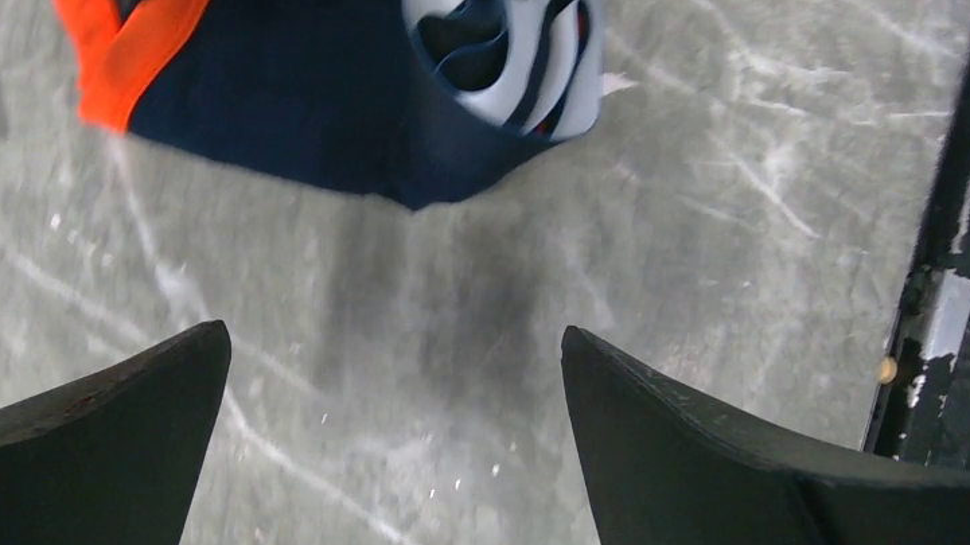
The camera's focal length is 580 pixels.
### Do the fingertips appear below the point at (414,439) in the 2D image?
No.

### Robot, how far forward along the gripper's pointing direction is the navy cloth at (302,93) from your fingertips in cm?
10.4 cm.

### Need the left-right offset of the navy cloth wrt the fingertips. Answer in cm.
Left 3.7 cm.

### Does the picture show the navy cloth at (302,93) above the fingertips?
Yes.

